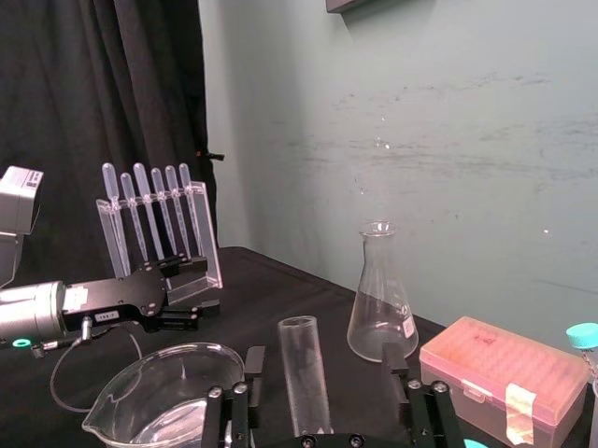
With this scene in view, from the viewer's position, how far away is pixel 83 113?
1.05m

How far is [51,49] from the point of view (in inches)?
39.82

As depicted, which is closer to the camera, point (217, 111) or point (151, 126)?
point (151, 126)

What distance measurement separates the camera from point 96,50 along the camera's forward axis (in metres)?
0.96

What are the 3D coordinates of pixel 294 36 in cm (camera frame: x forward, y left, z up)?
(97.8, 2.0, 51.8)

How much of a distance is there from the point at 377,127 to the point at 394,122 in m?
0.05

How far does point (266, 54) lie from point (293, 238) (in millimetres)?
575

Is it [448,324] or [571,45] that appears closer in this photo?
[571,45]

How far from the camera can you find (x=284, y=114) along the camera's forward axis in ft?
3.61

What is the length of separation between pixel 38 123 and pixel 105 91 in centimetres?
23.9

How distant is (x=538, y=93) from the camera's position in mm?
570

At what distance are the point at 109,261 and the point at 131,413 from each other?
1063mm

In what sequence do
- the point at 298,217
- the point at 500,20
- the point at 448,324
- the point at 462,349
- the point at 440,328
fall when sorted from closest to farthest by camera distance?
the point at 462,349
the point at 440,328
the point at 500,20
the point at 448,324
the point at 298,217

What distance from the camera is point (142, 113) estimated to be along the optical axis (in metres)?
0.92

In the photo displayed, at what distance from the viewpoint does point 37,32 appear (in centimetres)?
99.4

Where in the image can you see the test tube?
(305, 373)

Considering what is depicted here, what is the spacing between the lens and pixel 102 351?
512mm

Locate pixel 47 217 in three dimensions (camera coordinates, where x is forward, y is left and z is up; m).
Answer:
(1.102, 0.772, 0.037)
